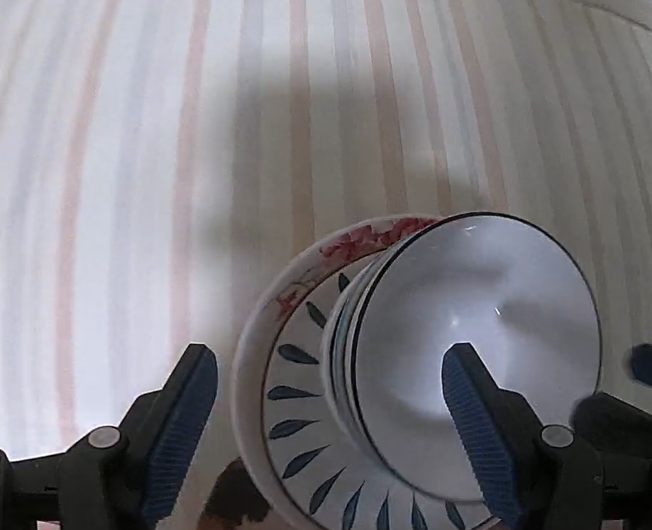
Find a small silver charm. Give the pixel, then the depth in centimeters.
not in this picture
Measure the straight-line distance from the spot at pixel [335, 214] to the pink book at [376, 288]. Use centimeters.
no pink book visible
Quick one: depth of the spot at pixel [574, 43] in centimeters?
34.3
